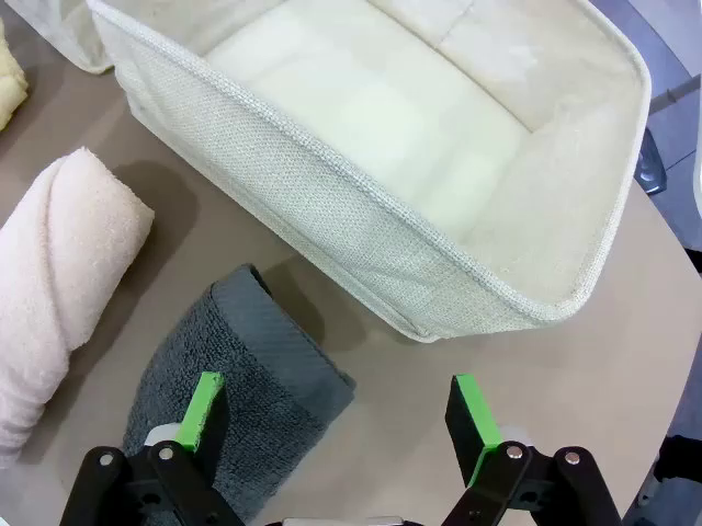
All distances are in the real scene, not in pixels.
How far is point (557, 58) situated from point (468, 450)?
0.260m

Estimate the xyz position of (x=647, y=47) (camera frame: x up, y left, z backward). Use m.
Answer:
(1.078, -1.427, -1.307)

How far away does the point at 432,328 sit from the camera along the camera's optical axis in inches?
8.39

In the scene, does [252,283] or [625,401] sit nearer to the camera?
[252,283]

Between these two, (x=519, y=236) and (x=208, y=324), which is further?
(x=519, y=236)

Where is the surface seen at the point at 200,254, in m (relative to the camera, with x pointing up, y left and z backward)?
(0.010, 0.092, -0.231)

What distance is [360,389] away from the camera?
0.240 m

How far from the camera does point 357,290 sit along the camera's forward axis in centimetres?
24.0

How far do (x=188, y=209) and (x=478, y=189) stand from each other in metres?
0.198

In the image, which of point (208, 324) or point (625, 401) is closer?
point (208, 324)

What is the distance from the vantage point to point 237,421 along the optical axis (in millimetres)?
158

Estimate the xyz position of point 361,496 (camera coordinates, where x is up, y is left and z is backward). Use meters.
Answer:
(-0.148, -0.006, -0.232)

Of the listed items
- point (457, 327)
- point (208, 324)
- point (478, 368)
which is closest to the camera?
point (208, 324)

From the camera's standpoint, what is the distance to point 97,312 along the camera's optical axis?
18.7 cm

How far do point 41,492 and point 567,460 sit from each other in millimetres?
314

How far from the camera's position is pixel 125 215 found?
17.6cm

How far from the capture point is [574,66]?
221 mm

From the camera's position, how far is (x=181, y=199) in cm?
23.2

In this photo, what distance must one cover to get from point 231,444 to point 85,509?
0.319 feet

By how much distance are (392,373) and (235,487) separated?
122mm

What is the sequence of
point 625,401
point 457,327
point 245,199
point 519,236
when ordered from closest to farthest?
point 457,327
point 519,236
point 245,199
point 625,401

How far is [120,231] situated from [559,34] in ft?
0.976

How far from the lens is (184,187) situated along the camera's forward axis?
0.767ft
